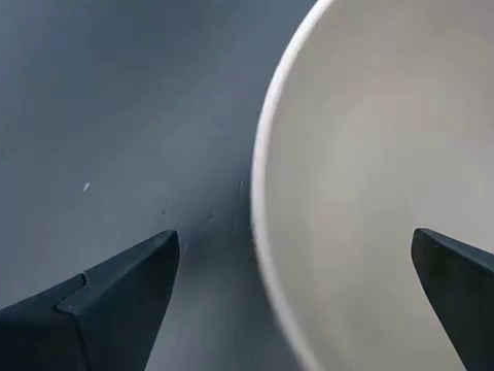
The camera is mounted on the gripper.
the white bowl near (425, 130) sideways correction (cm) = 7 to the right
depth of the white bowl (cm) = 17
